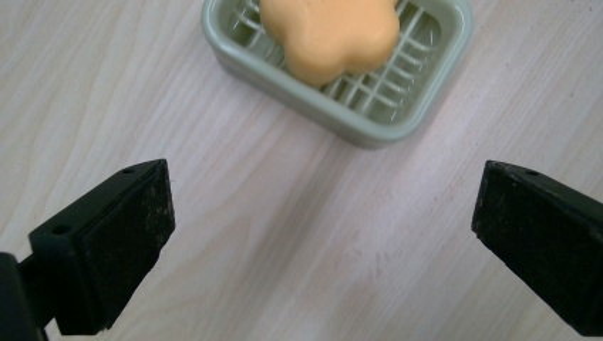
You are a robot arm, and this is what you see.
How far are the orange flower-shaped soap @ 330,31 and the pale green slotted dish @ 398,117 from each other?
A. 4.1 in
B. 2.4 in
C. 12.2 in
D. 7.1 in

B. 2.4 in

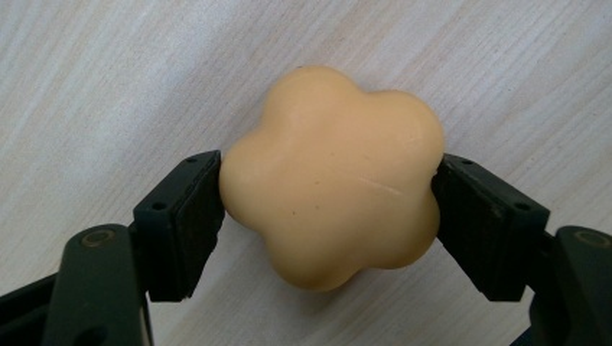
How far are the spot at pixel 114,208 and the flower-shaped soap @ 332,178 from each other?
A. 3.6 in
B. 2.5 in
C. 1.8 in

A. 3.6 in

